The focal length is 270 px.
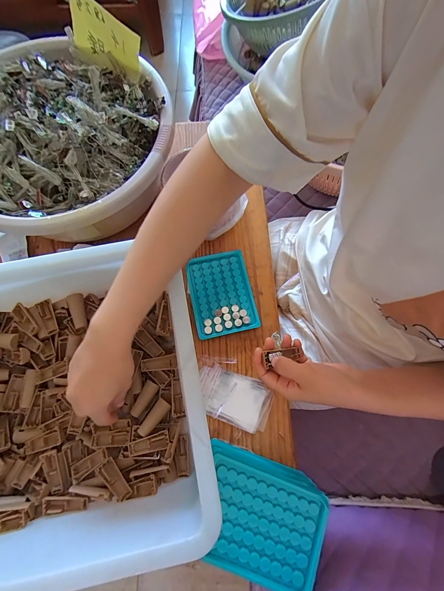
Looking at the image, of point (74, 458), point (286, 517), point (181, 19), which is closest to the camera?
point (286, 517)

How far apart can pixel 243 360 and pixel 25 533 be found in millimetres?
315

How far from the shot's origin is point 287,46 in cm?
21.1

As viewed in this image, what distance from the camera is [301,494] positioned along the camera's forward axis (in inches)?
11.51

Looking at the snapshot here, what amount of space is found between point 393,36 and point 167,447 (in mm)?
440

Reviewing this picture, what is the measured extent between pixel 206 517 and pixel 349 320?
0.278 metres

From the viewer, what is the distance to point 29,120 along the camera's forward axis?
351 mm

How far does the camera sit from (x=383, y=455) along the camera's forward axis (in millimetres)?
442

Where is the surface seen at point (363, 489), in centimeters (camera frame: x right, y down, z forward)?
(23.6, 32.4, 44.5)

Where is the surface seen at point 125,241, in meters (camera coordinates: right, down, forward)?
(-0.117, -0.065, 0.325)

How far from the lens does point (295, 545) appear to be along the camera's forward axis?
0.277 metres

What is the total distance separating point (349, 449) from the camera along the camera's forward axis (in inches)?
17.82

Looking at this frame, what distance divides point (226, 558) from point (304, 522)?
88 millimetres

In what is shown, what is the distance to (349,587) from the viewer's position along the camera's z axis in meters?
0.276

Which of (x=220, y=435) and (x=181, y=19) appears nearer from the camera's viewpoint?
(x=220, y=435)

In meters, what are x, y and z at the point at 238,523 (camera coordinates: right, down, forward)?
(0.018, 0.241, 0.282)

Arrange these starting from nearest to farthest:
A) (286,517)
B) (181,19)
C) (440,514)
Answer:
(286,517) → (440,514) → (181,19)

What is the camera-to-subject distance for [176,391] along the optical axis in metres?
0.372

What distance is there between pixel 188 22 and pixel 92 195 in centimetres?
171.8

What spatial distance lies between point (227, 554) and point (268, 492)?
7.0 cm

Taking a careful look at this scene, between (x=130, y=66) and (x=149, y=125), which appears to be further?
(x=130, y=66)

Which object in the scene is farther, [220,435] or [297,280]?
[297,280]

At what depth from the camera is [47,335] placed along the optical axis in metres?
0.361
